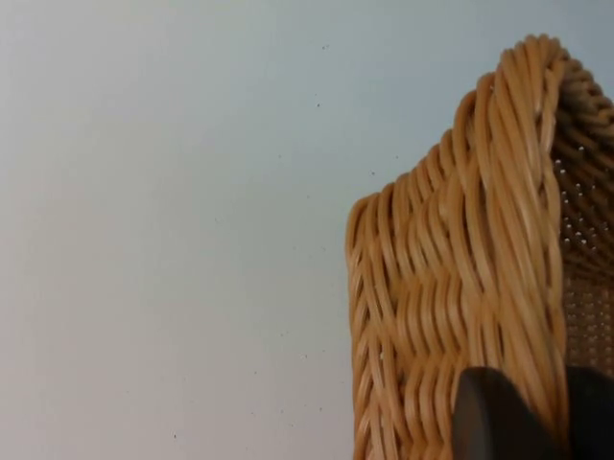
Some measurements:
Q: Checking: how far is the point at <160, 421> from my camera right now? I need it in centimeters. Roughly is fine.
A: 26 cm
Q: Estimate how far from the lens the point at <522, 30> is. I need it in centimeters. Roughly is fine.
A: 47 cm
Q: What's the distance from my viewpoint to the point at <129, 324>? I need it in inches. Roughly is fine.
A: 10 in
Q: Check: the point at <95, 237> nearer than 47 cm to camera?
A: yep
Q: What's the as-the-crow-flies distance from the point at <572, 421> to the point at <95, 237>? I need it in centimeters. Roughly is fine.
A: 22 cm
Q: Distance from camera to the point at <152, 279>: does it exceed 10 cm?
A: yep
